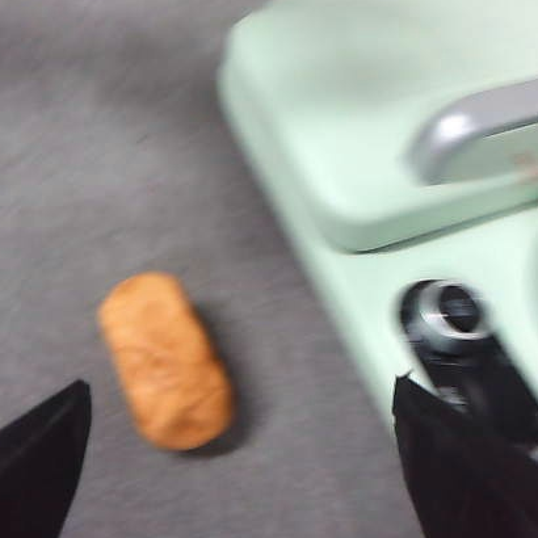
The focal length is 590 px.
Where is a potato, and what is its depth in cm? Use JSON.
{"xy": [167, 358], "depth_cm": 29.3}
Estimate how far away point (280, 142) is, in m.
0.324
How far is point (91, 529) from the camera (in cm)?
29.1
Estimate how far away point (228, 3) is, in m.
0.499
